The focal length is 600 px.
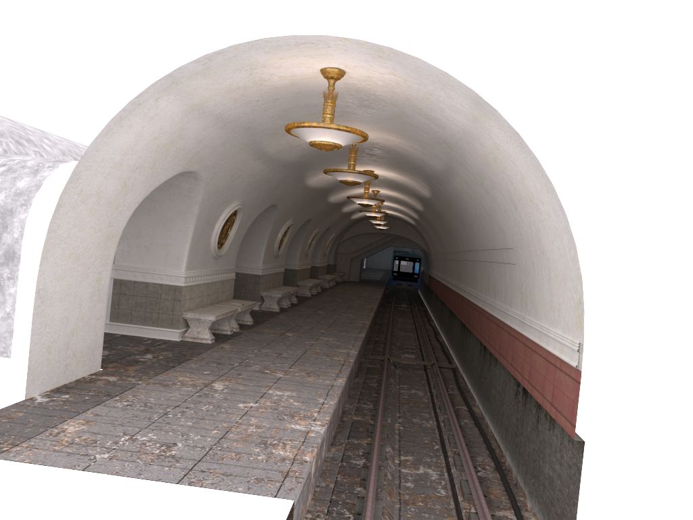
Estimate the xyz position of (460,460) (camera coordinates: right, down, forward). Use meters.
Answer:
(1.64, 2.88, 8.62)

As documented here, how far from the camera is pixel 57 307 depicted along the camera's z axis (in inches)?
265

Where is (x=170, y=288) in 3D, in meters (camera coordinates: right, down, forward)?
(-3.11, 0.50, 10.62)

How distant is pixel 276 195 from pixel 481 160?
23.9 feet

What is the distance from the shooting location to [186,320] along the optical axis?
10939 mm

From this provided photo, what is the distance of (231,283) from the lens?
13.7 metres

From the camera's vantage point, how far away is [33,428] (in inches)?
214

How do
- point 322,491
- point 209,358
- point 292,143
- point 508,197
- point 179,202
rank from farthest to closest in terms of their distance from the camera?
point 292,143, point 179,202, point 209,358, point 508,197, point 322,491

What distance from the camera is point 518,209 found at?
773 centimetres

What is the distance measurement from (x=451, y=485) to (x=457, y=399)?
4.75m

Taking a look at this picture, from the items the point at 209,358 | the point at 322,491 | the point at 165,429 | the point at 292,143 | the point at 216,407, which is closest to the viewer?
the point at 165,429

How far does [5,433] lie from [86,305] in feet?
7.61

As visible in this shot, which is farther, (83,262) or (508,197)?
(508,197)

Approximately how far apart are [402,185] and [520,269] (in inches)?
348

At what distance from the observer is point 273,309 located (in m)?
16.7

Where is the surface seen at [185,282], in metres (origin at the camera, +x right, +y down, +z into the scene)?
(-2.87, 0.40, 10.67)

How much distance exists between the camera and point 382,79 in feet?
23.4

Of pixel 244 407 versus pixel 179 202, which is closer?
pixel 244 407

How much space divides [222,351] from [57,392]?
353 centimetres

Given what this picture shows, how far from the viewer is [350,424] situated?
10.2 m

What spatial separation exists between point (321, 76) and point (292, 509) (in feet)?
16.2

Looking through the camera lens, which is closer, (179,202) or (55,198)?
(55,198)

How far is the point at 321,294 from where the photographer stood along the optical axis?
961 inches
